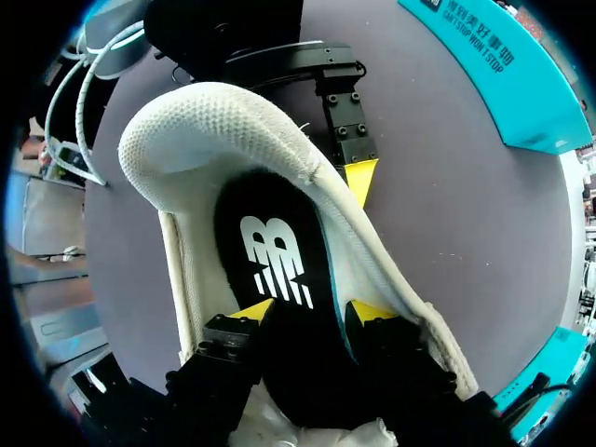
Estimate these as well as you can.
Point column 169, row 318 is how far from the camera (cm)? A rough figure will do. Number only. -> 14
What's the depth of point column 286, row 95 in this frame (cm)? A rough figure will do. Number only. -> 15
Is point column 357, row 184 located more distant from the camera compared to point column 412, row 199? Write 1 for yes and 0 for no. -> 0
Does point column 412, row 102 lie beyond 6 centimetres of the camera? Write 1 for yes and 0 for no. -> 1
So how far away from us is point column 375, row 111 in this picture (cm)? A rough figure will do. Number only. -> 14
the depth at point column 343, row 109 (cm)? A rough figure will do. Number only. -> 9
how far away is point column 375, row 111 from point column 412, row 199
Report lengths in cm. A rough figure will do. Number only. -> 8
